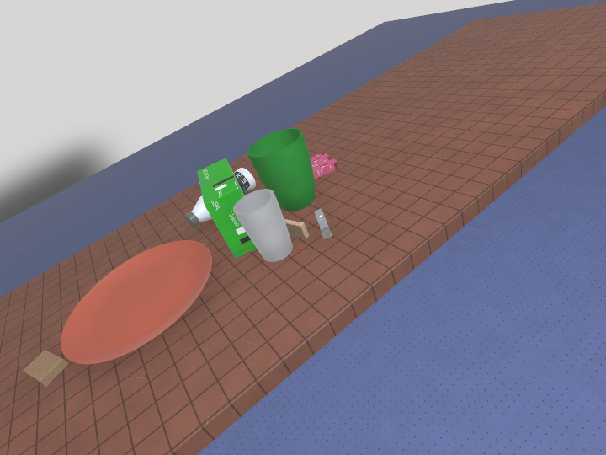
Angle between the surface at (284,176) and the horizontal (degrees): 86°
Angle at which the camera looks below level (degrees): 33°
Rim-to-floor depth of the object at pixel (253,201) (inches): 3in
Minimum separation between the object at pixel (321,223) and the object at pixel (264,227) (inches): 2in
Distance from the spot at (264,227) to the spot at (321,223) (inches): 4in
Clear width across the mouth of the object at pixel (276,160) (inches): 4in
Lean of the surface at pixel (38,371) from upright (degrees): 90°
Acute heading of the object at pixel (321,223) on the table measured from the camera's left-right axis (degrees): 81°
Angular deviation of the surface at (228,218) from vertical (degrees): 0°
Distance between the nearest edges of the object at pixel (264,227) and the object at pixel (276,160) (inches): 2in
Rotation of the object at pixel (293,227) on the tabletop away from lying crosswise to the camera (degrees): 39°
